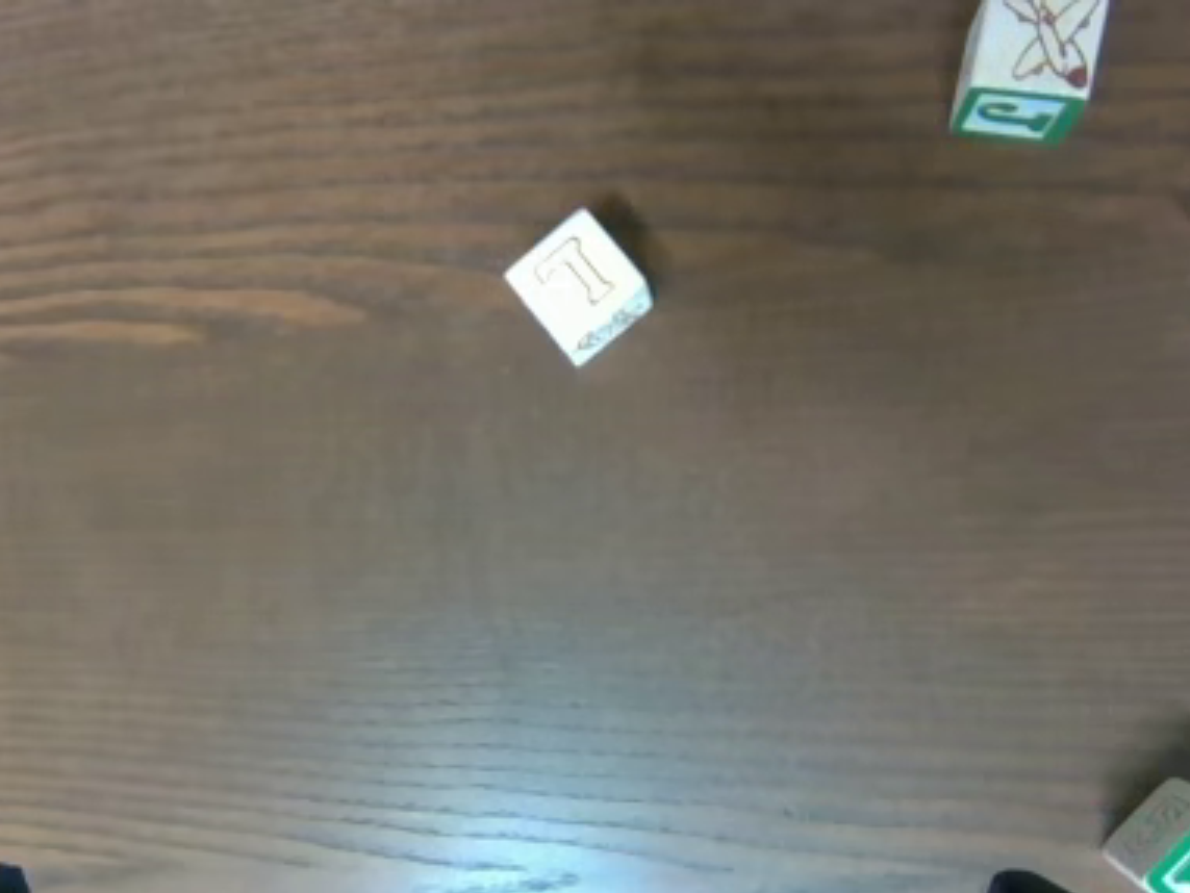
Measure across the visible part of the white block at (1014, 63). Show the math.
Real size ≈ 3.3 cm
Endpoints: (966, 55), (1095, 79)
Size in the image = √((1095 − 966)² + (79 − 55)²) = 131 px
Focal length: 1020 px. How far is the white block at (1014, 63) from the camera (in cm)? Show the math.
Distance = focal length × real size ÷ size in the image = 1020 × 3.3 ÷ 131 = 25.7 cm
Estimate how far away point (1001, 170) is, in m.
0.292
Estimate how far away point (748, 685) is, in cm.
30.7
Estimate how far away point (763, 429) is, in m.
0.306
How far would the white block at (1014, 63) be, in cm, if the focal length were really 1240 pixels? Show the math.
Distance = focal length × real size ÷ size in the image = 1240 × 3.3 ÷ 131 = 31.2 cm
